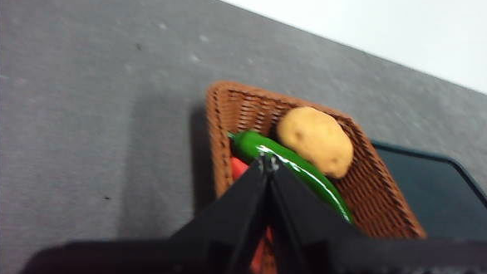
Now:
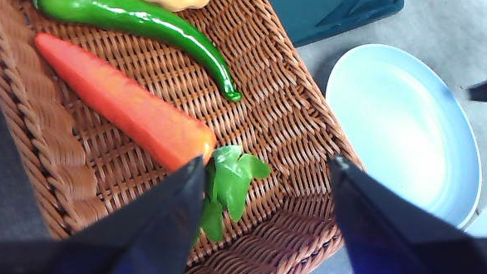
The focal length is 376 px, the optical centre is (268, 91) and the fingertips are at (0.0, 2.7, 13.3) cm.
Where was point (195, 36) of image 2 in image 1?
[333, 191]
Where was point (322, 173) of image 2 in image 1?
out of view
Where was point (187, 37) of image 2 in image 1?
[326, 190]
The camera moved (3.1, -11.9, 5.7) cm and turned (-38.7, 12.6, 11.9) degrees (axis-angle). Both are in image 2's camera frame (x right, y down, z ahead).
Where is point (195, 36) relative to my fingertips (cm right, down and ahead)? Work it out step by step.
Same point in image 1: (333, 191)
Lens distortion: small
Corrected for the turn = (333, 191) rotated by (38.7, -12.6, -11.9) degrees = (240, -81)
Disparity in y = -81 - 36 = -117 px
Pixels from centre = -81 - 91 = -172 px
Depth = (focal length * move down - pixels from centre * move ahead) / disparity = (376 * (-11.9) - (-172) * 5.7) / (-117) = (-4474.4 - (-980.4)) / (-117) = -3494 / (-117) = 29.9 cm
Right of the camera = (x - centre x) * depth / focal length = (195 - 268) * 29.9 / 376 = -5.8 cm
Down from the camera = (y - centre y) * depth / focal length = (36 - 91) * 29.9 / 376 = -4.4 cm
Offset = (right, down, depth) - fingertips = (-5.8, -4.4, 29.9) - (0.0, 2.7, 13.3) = (-5.8, -7.1, 16.6) cm
Is that point where the fingertips would close? no
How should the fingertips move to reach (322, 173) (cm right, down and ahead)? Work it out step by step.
Same point in image 1: out of view, so can't triangulate
Estimated depth: about 29.4 cm
Right of the camera = (x - centre x) * depth / focal length = (322 - 268) * 29.4 / 376 = 4.2 cm
Down from the camera = (y - centre y) * depth / focal length = (173 - 91) * 29.4 / 376 = 6.4 cm
Offset = (right, down, depth) - fingertips = (4.2, 6.4, 29.4) - (0.0, 2.7, 13.3) = (4.2, 3.7, 16.1) cm
Is that point where the fingertips would close? no
